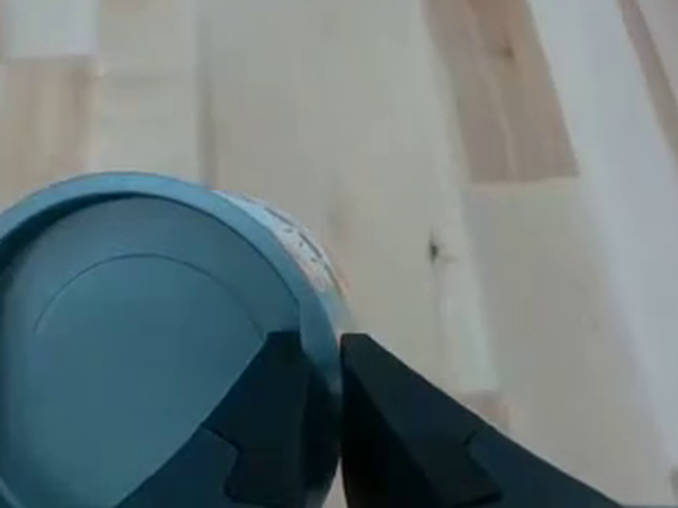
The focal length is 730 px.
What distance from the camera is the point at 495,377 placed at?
233mm

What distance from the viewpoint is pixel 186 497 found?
60 mm

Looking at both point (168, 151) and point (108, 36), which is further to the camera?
point (108, 36)

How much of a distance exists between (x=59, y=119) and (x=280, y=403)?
0.220m

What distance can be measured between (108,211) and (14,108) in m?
0.182

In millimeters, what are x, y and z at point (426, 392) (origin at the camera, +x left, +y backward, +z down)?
(-10, -86, 16)

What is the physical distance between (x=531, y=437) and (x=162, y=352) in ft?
0.476

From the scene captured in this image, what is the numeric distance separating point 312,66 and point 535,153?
0.294ft

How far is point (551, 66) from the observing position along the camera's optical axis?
0.948ft

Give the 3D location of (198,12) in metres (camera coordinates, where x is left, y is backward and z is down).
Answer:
(0.058, -0.292, -0.099)

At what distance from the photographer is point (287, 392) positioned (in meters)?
0.084

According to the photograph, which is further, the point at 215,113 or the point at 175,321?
the point at 215,113

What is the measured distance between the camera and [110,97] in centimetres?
27.0

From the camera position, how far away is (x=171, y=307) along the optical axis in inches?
4.49

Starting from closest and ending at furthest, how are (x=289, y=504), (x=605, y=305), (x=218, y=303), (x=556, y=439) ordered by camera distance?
(x=289, y=504)
(x=218, y=303)
(x=556, y=439)
(x=605, y=305)

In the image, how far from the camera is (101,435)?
0.380ft

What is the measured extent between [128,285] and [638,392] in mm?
176

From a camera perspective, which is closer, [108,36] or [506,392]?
[506,392]

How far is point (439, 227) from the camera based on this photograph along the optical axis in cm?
25.5

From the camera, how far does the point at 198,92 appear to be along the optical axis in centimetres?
27.4

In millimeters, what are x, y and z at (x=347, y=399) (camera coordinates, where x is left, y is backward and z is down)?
(-1, -91, 18)

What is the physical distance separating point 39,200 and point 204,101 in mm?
169

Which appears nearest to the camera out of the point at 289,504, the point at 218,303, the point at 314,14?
the point at 289,504
